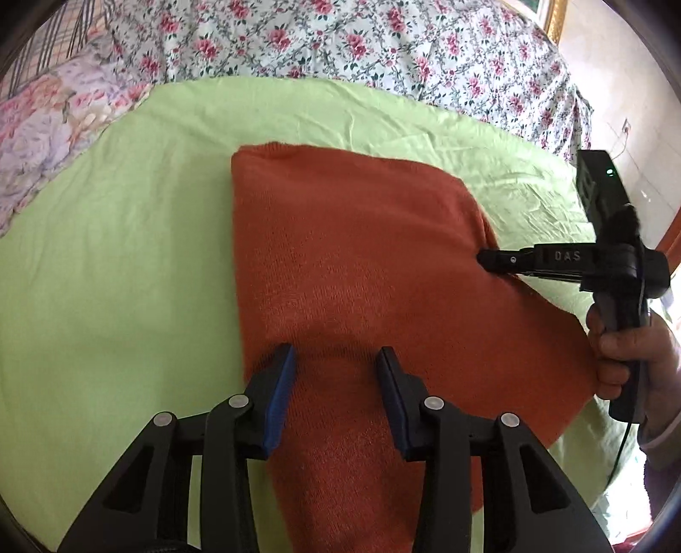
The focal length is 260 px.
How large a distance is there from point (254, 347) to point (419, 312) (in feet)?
0.283

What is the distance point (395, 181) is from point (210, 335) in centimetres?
18.9

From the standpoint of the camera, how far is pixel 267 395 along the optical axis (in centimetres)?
7.8

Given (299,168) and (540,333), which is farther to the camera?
(299,168)

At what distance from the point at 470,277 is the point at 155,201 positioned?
276 millimetres

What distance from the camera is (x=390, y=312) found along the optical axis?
5.22 inches

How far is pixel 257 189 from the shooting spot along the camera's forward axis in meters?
0.168

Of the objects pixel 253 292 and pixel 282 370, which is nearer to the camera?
pixel 282 370

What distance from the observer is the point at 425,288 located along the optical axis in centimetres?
14.7

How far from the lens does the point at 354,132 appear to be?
326mm

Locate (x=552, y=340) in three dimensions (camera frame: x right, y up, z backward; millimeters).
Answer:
(161, -41, -142)

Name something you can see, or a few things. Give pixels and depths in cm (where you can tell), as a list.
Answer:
- folded rust-orange knit garment (362, 272): 14.1 cm
- light green sheet (106, 277)
- pink flowered pillow (51, 141)
- tiled wall (639, 128)
- floral bedspread (383, 47)

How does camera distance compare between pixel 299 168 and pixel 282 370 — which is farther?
pixel 299 168

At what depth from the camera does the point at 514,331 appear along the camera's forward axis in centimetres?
14.6

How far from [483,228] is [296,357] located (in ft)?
0.661

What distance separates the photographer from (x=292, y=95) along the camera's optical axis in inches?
13.59

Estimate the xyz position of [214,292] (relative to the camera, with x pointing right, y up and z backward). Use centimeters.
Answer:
(-7.7, -0.5, -15.6)

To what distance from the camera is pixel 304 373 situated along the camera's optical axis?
0.108 metres
